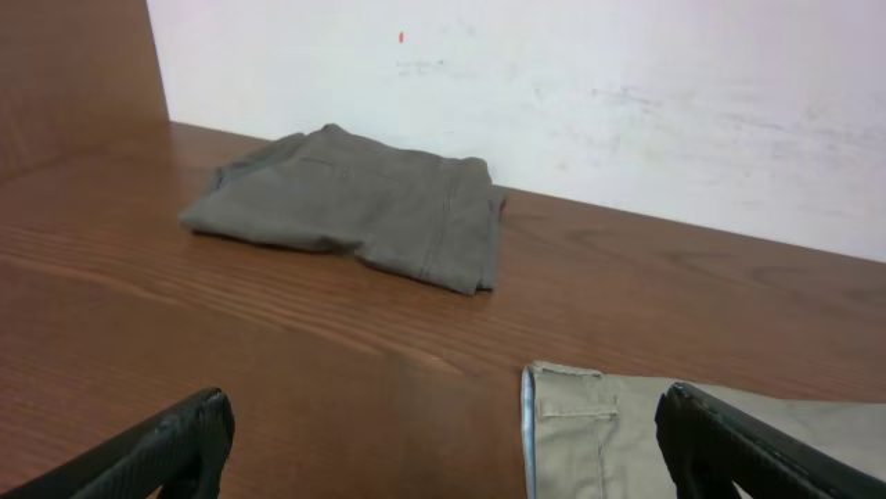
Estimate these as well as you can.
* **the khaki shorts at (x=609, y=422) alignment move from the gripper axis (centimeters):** right: 10.0 and down: 14.0
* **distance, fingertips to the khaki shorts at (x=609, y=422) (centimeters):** 21.3
